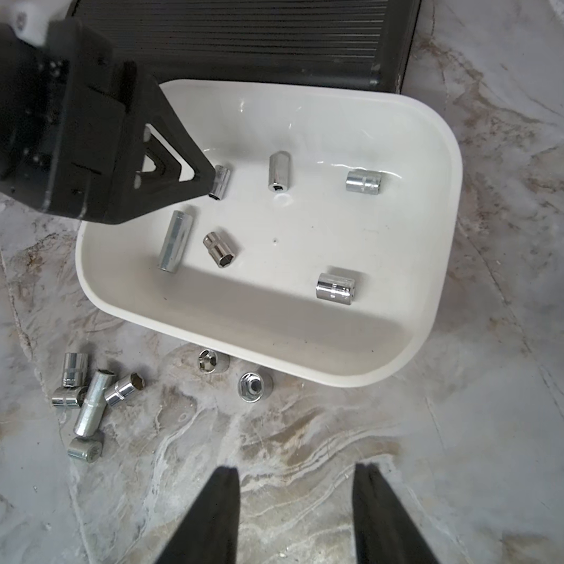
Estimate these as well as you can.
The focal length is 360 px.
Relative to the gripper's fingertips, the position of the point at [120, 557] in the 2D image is lower.
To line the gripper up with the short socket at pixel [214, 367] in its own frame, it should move 6 cm to the left and 8 cm down.
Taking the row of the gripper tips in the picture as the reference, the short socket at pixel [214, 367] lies above it.
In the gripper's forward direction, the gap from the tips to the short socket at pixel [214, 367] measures 15 cm.
